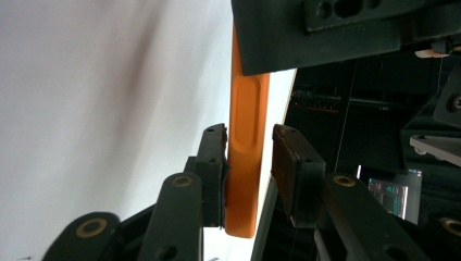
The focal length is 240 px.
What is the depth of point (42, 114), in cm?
10.2
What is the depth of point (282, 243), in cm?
173.4
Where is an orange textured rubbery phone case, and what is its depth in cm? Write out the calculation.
Pixel: (248, 86)
Opposite edges: (229, 133), (264, 134)
Span in pixels = √((264 − 229)² + (134 − 133)²) = 35 px
Physical span ≈ 1.3 cm
Depth = focal length × physical span ÷ span in pixels = 240 × 1.3 ÷ 35 = 8.9 cm
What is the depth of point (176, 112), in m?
0.181
